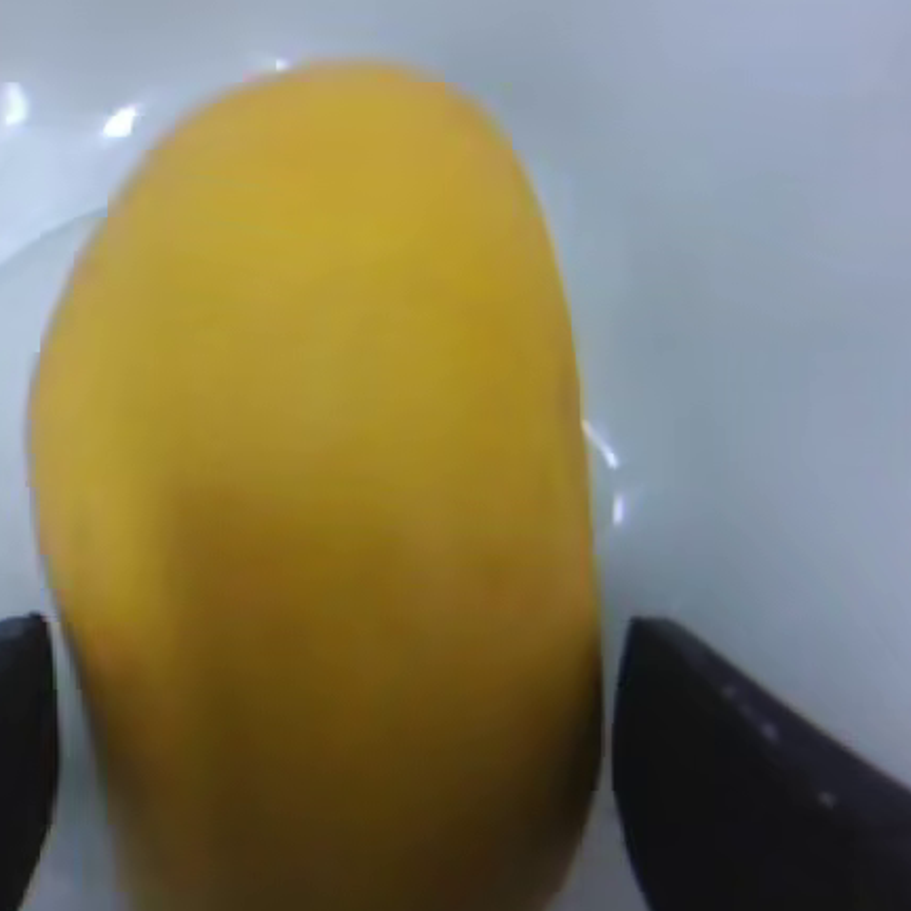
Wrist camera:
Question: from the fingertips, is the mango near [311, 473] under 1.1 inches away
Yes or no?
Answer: No.

